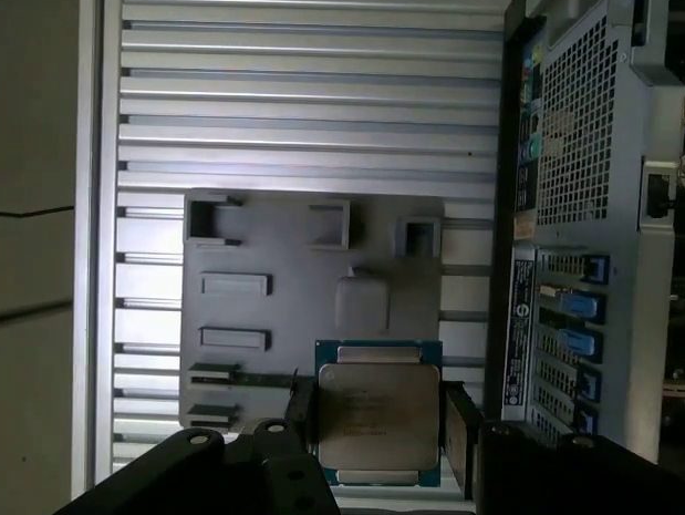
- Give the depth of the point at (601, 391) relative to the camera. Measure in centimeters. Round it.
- Approximately 22 cm
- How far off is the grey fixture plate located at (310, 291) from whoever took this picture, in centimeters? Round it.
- Approximately 37 cm
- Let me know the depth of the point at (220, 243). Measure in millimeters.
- Approximately 332 mm
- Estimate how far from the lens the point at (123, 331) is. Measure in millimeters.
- Approximately 381 mm
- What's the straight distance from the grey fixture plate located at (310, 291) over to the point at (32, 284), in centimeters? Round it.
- Approximately 119 cm
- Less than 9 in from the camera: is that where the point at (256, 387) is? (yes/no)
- No
